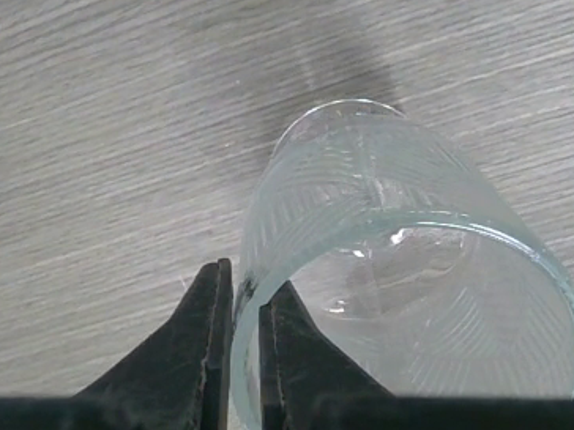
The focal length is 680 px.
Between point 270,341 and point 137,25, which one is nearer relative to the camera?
point 270,341

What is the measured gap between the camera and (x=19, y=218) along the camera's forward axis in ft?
0.82

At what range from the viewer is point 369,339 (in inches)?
7.16

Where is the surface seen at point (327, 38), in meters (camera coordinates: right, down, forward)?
(0.013, -0.059, 0.226)

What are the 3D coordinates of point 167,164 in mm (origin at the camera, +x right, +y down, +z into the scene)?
(-43, -18, 243)

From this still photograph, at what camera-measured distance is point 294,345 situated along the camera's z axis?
0.10m

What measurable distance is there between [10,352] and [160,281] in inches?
2.81

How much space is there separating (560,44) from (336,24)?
0.246ft

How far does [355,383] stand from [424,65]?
165 mm

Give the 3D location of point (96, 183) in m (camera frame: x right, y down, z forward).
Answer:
(-0.069, -0.011, 0.245)

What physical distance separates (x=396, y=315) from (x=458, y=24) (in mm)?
101

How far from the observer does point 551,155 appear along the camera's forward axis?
0.24m

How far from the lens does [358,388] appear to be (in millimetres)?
85

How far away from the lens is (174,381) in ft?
0.28

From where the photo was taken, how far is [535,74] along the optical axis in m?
0.23

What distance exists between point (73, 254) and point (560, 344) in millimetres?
177

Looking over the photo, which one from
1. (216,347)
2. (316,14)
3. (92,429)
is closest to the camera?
(92,429)

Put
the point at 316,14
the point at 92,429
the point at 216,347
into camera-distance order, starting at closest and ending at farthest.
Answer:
1. the point at 92,429
2. the point at 216,347
3. the point at 316,14

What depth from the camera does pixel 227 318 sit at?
4.53 inches

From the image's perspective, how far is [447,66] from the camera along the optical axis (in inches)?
9.09

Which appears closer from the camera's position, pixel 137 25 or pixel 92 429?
pixel 92 429

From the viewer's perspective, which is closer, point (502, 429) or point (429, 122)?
point (502, 429)

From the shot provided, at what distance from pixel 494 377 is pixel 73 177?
0.524ft
